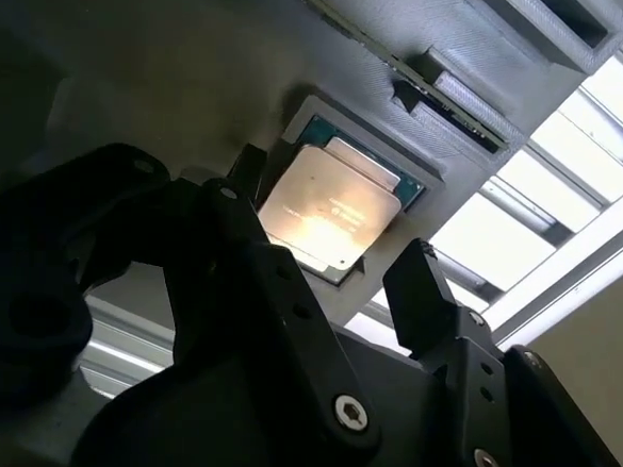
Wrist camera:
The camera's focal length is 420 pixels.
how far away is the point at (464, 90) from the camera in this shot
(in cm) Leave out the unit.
11.8
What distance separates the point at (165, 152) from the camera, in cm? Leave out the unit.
15.4
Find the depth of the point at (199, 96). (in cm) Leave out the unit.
14.3
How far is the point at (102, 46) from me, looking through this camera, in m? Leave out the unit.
0.135
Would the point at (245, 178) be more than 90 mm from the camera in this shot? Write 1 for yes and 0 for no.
1
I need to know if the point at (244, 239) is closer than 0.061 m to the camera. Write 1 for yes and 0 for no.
0
